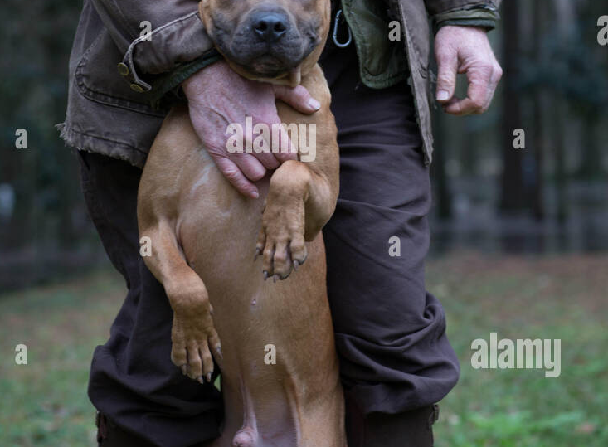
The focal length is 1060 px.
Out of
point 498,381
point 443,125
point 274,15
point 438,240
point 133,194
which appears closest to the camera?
point 274,15

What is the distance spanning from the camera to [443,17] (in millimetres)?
3011

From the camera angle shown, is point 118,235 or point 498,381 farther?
point 498,381

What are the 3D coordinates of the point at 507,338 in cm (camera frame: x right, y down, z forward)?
(168, 95, 886)

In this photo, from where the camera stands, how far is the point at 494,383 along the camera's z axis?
7446mm

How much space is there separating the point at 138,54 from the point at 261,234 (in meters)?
0.53

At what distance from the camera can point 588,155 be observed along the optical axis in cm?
3260

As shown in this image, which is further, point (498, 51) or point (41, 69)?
point (498, 51)

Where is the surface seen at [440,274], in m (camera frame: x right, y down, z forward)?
(1.64, 0.62, 12.85)

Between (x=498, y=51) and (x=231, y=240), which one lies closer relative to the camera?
(x=231, y=240)

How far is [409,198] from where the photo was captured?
2.93m

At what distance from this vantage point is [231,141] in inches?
101

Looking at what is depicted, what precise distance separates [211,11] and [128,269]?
2.56 feet

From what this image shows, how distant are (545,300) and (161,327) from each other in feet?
28.5

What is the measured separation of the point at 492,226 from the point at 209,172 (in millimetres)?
18584

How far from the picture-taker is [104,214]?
2.94 meters

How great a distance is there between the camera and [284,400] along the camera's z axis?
9.35 ft

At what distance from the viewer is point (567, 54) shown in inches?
746

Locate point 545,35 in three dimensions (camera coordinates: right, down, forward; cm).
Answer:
(506, -395, 2219)

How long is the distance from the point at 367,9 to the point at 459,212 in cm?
2482

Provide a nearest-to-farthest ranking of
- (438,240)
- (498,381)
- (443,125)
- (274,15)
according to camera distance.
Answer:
(274,15) < (498,381) < (438,240) < (443,125)

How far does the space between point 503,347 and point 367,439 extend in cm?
591

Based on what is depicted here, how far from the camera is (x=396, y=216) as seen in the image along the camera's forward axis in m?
2.87
